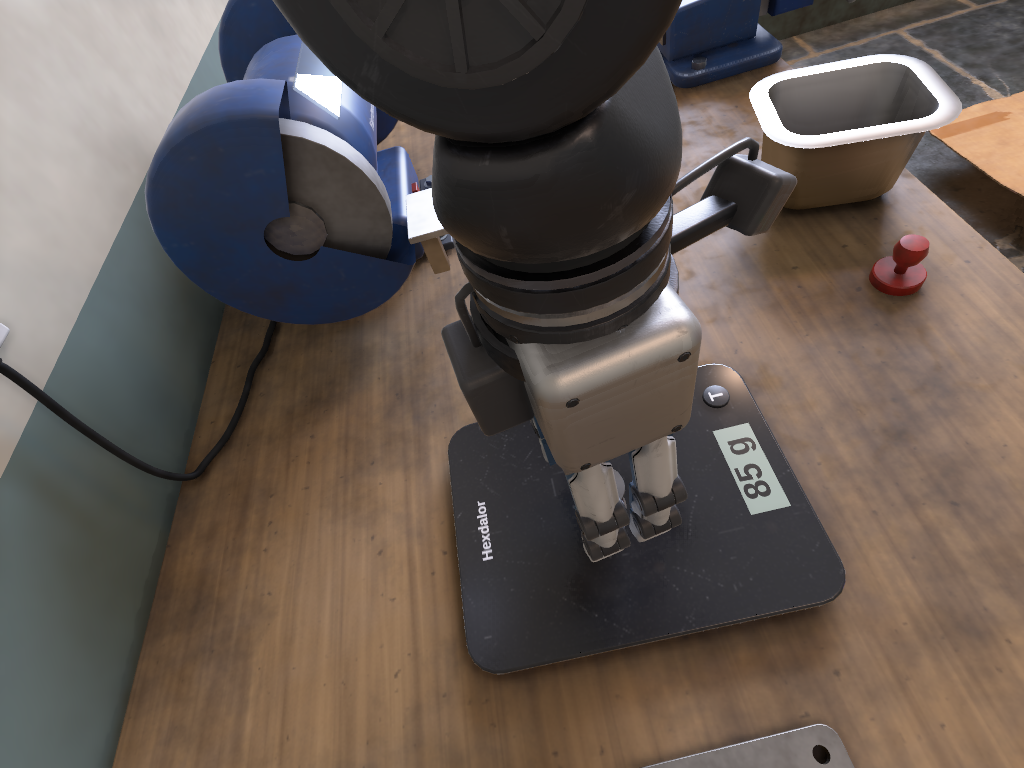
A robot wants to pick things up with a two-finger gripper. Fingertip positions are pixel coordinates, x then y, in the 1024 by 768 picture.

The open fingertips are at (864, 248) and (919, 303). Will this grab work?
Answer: Yes

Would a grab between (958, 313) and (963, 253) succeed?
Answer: No

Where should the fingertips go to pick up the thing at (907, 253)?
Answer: [[867, 264], [932, 281]]

